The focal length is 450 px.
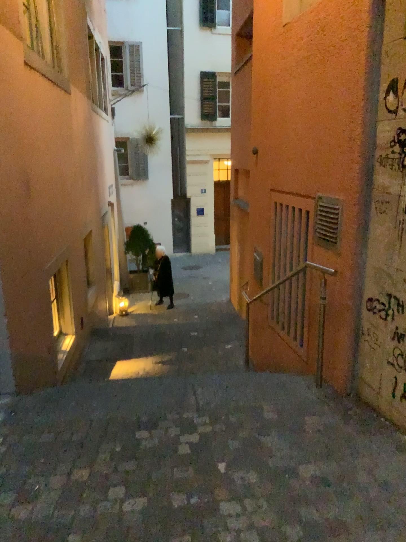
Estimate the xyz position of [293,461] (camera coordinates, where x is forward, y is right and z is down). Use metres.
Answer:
(2.31, 0.47, 1.00)

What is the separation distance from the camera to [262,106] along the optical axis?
4.42m

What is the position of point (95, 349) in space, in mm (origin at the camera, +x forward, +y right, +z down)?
(4664, -1107, 871)

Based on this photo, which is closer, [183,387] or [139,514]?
[139,514]

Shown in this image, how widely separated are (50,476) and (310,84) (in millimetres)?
2972

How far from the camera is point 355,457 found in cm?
233

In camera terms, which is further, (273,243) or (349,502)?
(273,243)

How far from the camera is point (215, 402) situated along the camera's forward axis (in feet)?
9.86

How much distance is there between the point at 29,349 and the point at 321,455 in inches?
84.9

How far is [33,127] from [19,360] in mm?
2030

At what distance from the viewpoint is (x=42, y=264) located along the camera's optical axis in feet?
12.7

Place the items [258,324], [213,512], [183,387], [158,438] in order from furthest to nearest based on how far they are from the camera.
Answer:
[258,324]
[183,387]
[158,438]
[213,512]

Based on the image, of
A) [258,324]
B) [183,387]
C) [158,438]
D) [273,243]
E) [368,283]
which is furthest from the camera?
[258,324]

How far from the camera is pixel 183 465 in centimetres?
230

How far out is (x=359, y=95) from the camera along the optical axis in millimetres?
2627

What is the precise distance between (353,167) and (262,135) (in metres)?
1.89

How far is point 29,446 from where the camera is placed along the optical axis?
99.3 inches

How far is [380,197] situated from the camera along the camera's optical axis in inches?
105

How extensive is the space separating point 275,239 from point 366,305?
56.5 inches

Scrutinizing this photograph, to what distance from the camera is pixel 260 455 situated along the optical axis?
237 centimetres

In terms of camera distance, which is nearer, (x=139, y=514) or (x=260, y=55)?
(x=139, y=514)

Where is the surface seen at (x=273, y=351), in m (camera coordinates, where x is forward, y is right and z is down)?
(4.41, 0.69, 0.84)

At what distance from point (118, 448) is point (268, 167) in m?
2.88
